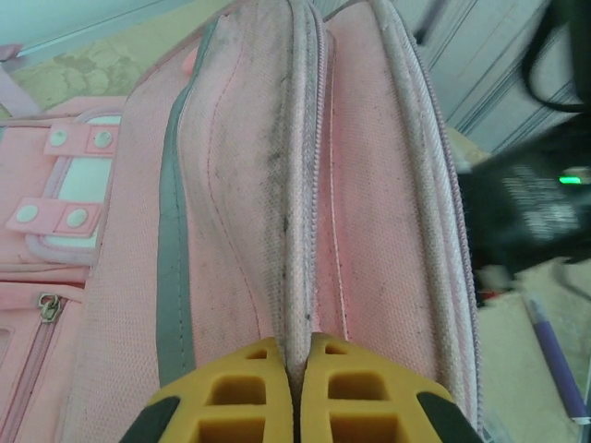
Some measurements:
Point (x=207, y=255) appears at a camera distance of 127 mm.
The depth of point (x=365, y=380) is 72 mm.
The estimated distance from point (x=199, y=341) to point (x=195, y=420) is 64 mm.
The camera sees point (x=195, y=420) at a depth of 58 mm.
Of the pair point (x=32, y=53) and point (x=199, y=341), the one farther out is point (x=32, y=53).
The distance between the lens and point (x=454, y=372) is 77 mm.
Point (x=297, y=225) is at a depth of 83 mm.
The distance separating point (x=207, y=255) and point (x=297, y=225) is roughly 55 mm.
